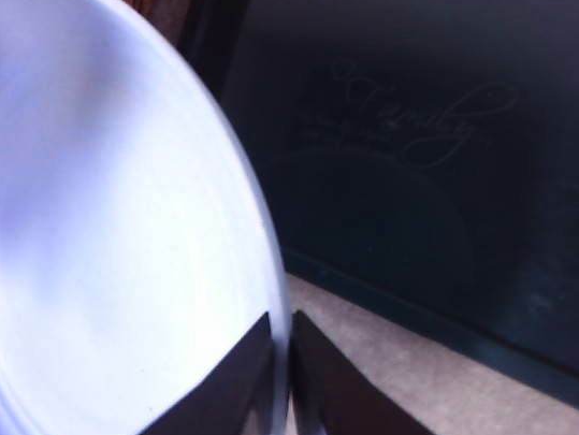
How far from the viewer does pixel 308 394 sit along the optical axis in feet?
0.292

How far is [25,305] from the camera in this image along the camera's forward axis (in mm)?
184

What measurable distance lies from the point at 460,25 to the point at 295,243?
0.392ft

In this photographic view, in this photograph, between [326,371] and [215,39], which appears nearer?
[326,371]

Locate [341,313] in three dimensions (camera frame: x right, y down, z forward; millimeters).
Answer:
(24, 44, 223)

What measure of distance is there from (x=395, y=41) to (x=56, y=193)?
15.6 centimetres

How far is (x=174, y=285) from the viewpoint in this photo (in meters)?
0.145

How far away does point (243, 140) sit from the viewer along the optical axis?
25.4 cm

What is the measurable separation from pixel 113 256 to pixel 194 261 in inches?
1.38

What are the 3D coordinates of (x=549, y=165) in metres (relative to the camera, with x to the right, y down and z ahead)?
(0.098, -0.019, 0.184)

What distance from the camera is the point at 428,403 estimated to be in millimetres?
201

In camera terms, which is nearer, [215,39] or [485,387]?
[485,387]

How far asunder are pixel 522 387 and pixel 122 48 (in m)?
0.181

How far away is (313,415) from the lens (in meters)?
0.085

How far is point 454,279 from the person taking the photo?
19.7 cm

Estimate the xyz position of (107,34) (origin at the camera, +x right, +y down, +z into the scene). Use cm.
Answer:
(-5.1, -5.1, 13.4)

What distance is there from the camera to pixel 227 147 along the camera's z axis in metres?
0.100

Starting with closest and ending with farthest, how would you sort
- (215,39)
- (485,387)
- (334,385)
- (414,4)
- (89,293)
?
1. (334,385)
2. (89,293)
3. (485,387)
4. (414,4)
5. (215,39)

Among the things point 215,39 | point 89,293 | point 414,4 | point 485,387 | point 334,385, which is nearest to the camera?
point 334,385

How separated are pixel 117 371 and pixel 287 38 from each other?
0.175 meters

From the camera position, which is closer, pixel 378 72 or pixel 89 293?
pixel 89 293

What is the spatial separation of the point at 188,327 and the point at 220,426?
75mm

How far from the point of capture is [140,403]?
6.36 inches
